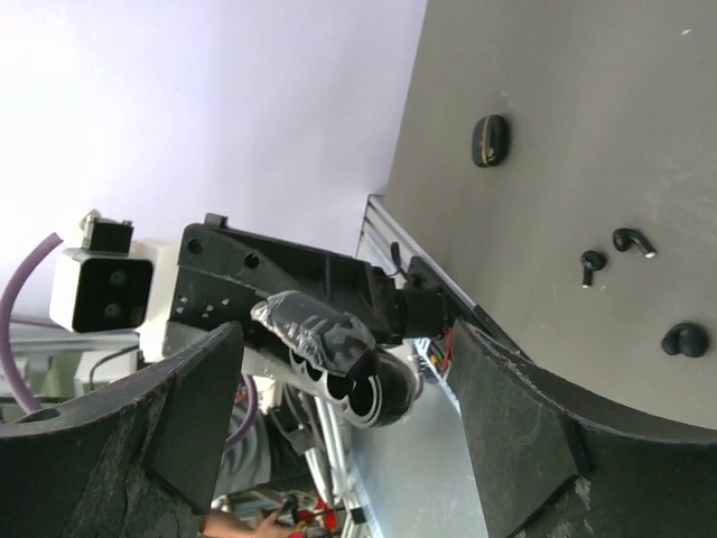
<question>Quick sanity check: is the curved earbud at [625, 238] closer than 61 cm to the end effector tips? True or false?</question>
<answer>true</answer>
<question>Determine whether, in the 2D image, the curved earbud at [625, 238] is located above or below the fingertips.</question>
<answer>above</answer>
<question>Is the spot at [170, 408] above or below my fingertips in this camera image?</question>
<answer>below</answer>
